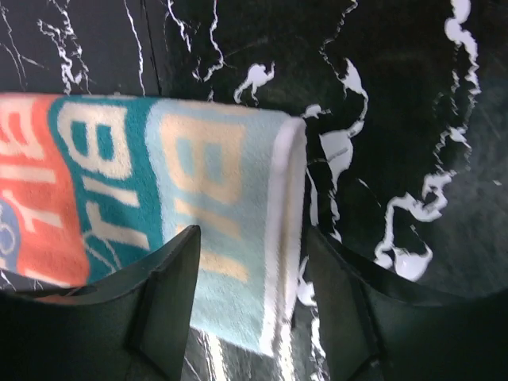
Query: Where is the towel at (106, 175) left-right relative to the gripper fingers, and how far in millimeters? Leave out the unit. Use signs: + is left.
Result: 77
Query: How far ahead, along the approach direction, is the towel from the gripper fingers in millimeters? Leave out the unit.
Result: 30
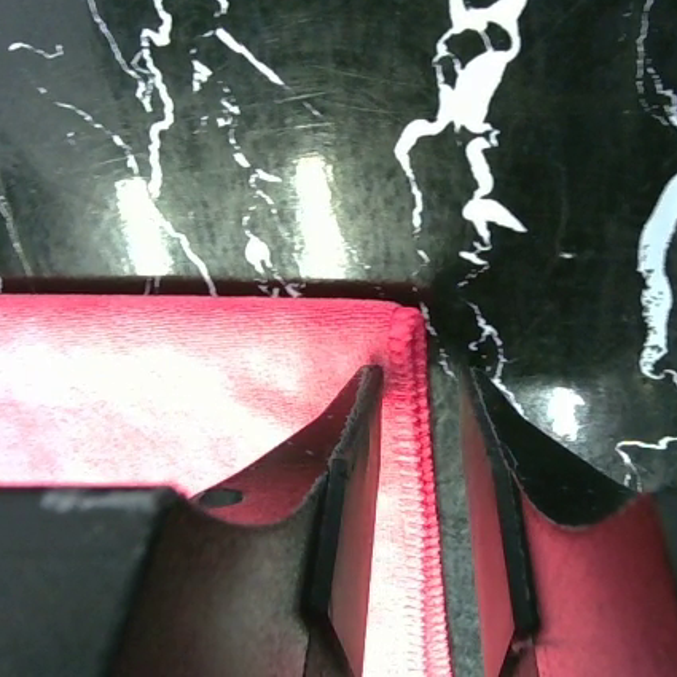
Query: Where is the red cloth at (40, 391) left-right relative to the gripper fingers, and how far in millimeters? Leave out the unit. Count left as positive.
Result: 105
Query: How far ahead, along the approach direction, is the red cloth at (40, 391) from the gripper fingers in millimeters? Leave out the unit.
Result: 10
